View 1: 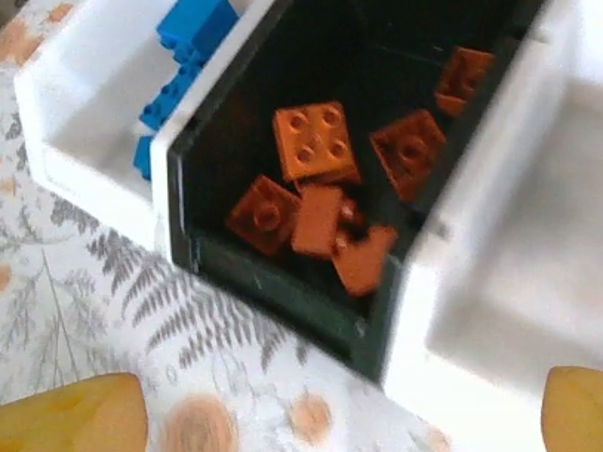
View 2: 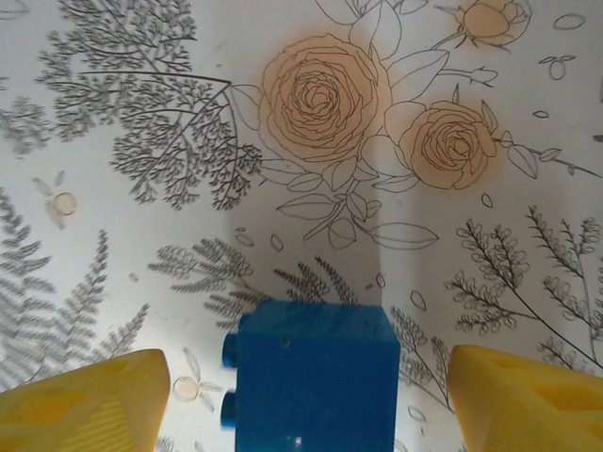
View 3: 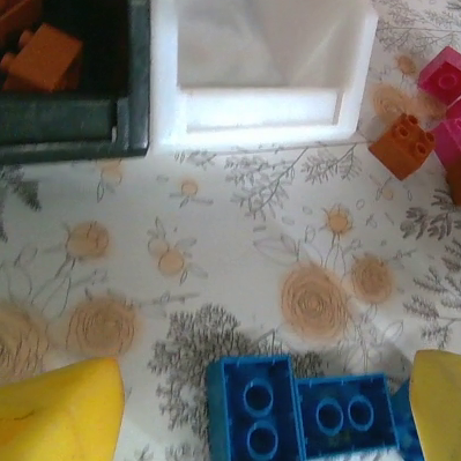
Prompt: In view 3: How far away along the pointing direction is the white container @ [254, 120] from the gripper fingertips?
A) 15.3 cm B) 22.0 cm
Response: A)

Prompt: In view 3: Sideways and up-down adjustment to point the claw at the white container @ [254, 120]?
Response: Left by 0.4 cm / up by 1.5 cm.

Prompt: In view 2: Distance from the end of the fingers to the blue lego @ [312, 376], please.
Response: 0.8 cm.

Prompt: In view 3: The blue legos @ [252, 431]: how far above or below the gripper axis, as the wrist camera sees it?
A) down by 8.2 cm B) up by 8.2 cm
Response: A)

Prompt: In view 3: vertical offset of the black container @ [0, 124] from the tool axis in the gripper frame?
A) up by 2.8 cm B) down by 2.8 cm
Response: A)

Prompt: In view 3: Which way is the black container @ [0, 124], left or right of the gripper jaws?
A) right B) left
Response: B)

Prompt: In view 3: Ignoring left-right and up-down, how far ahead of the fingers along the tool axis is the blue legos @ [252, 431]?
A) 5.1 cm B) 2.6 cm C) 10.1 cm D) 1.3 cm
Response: A)

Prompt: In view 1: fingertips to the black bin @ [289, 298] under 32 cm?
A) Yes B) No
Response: A)

